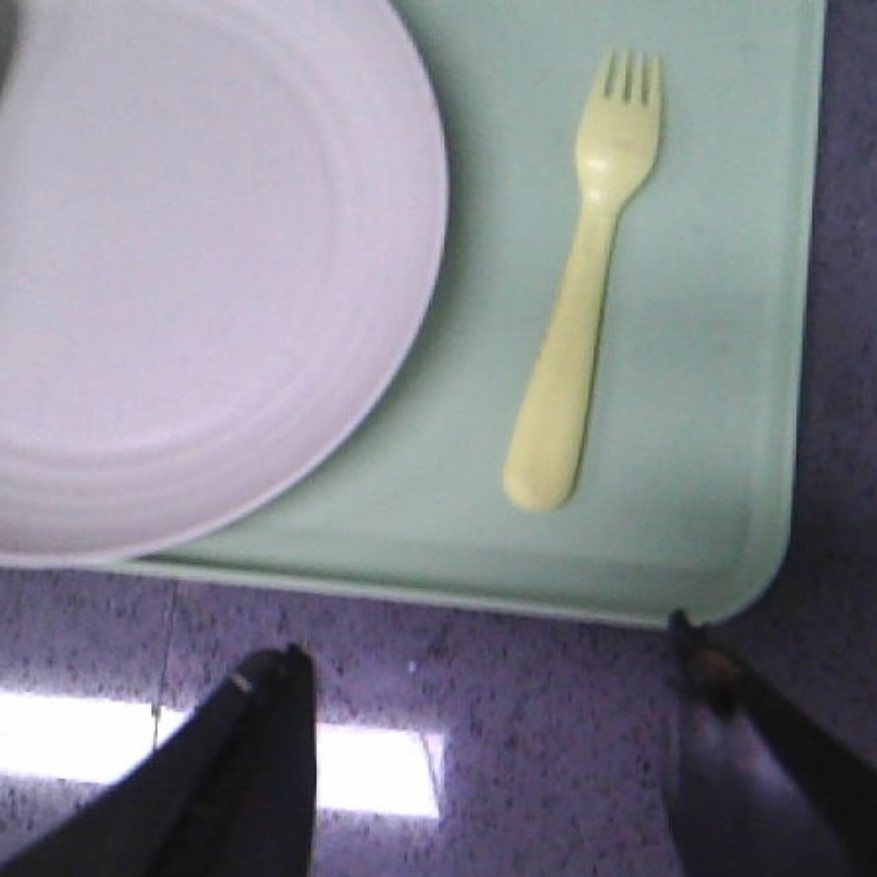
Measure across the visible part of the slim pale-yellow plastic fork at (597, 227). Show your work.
Physical span ≈ 15.5 cm
Endpoints: (536, 509), (636, 54)
Apparent span = √((636 − 536)² + (509 − 54)²) = 466 px
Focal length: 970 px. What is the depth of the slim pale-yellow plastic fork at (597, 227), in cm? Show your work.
Distance from the camera = focal length × physical span / apparent span = 970 × 15.5 / 466 = 32.3 cm
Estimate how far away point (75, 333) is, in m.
0.311
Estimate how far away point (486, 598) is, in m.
0.293
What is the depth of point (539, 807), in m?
0.292
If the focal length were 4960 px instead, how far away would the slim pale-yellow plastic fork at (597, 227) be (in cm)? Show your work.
Distance from the camera = focal length × physical span / apparent span = 4960 × 15.5 / 466 = 165.0 cm
